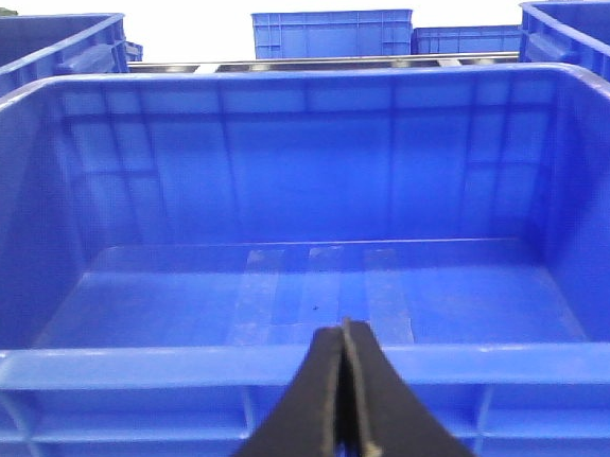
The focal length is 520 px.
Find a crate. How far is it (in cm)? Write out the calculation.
Position in the image: (344, 32)
Edge pixels: (255, 36), (411, 32)
Apparent size = sqrt((411 - 255)^2 + (36 - 32)^2) = 156 px
Real size ≈ 35.9 cm
Depth = focal length * real size / apparent size = 520 * 35.9 / 156 = 119.7 cm
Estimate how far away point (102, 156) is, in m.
0.433
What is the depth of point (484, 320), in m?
0.381
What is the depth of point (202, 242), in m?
0.473
